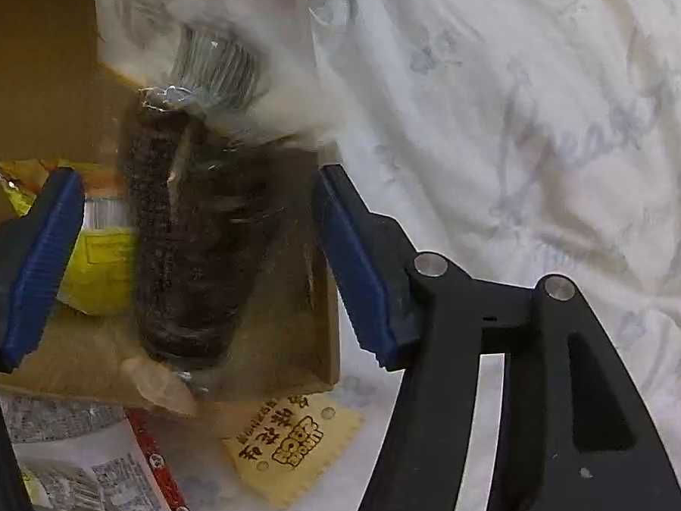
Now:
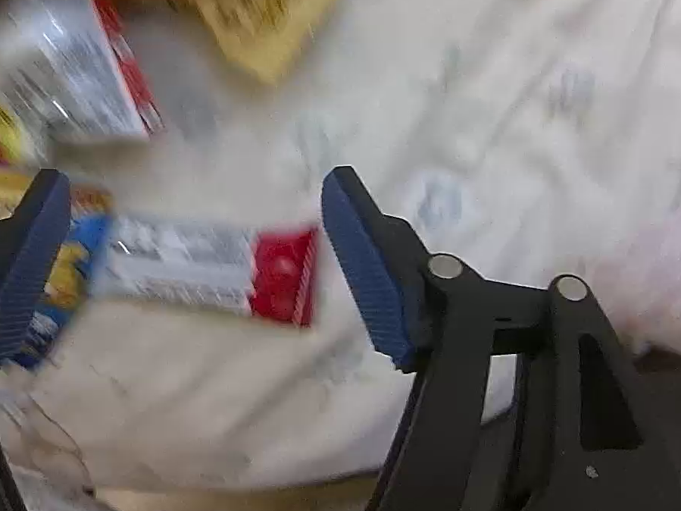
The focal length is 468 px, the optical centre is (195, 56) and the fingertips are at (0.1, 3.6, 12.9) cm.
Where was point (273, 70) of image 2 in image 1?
[281, 498]
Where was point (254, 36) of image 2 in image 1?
[270, 467]
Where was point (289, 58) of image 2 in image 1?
[299, 489]
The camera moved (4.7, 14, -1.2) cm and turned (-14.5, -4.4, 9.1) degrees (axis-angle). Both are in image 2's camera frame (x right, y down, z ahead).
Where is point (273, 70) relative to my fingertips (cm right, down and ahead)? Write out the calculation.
Same point in image 1: (281, 498)
Lens distortion: too large to triangulate
Depth ≈ 18.2 cm
Right of the camera = (x − centre x) × depth ÷ focal length = (273 − 195) × 18.2 ÷ 468 = 3.0 cm
Down from the camera = (y − centre y) × depth ÷ focal length = (70 − 56) × 18.2 ÷ 468 = 0.5 cm
Offset = (right, down, depth) − fingertips = (3.0, 0.5, 18.2) − (0.1, 3.6, 12.9) = (2.9, -3.1, 5.3) cm
Between the fingers? no
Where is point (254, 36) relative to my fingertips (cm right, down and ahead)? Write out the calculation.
Same point in image 1: (270, 467)
Lens distortion: too large to triangulate
Depth ≈ 19.1 cm
Right of the camera = (x − centre x) × depth ÷ focal length = (254 − 195) × 19.1 ÷ 468 = 2.4 cm
Down from the camera = (y − centre y) × depth ÷ focal length = (36 − 56) × 19.1 ÷ 468 = -0.8 cm
Offset = (right, down, depth) − fingertips = (2.4, -0.8, 19.1) − (0.1, 3.6, 12.9) = (2.3, -4.4, 6.2) cm
Between the fingers? no
